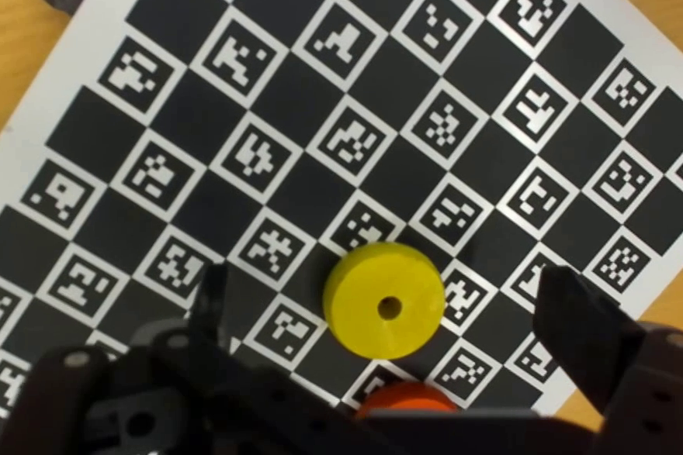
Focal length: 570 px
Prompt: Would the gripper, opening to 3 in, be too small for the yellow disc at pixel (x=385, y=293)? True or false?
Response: false

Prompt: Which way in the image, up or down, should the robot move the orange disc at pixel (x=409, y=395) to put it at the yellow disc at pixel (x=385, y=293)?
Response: up

